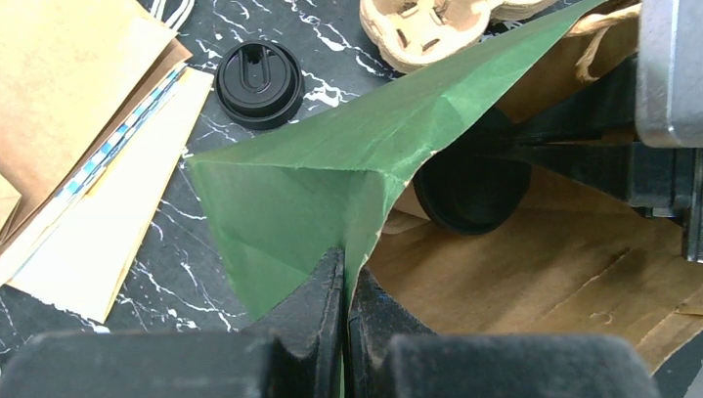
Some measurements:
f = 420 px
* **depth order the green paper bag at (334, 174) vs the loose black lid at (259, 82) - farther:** The loose black lid.
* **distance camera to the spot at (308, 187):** 6in.
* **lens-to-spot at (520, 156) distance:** 8in.
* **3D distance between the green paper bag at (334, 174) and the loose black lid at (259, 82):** 12in.
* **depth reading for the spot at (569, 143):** 8in.
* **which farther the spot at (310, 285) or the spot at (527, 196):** The spot at (527, 196).
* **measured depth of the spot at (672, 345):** 7in.
